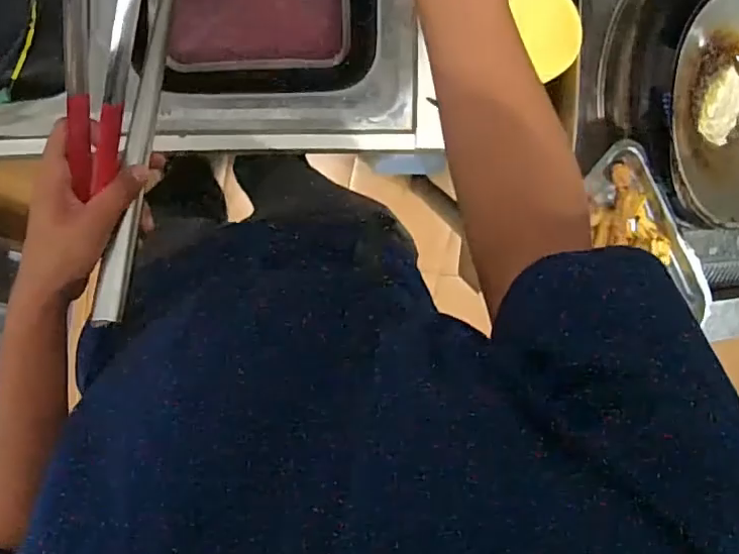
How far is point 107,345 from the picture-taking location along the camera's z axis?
0.410 m

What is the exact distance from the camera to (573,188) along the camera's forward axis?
0.411 m

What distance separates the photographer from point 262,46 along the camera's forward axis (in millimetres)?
770

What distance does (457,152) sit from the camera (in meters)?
0.419

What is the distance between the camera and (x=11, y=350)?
40.1 centimetres

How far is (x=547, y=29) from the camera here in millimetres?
641

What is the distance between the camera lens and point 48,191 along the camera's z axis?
413 mm

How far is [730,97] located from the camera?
788 mm

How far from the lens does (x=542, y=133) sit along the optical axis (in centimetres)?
40.1
